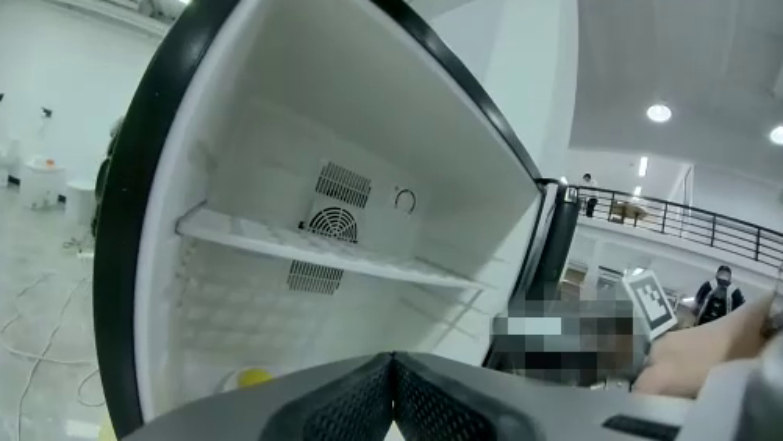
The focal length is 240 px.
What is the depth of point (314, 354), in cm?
38.9
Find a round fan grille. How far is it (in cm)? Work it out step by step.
Position in the image: (333, 222)
Opposite edges: (315, 217), (356, 227)
Span in the image = sqrt((356 - 315)^2 + (227 - 217)^2) = 42 px
Real span ≈ 6.7 cm
Distance = focal length * real span / span in the image = 240 * 6.7 / 42 = 38.3 cm
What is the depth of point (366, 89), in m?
0.193
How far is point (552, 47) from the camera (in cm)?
45.0
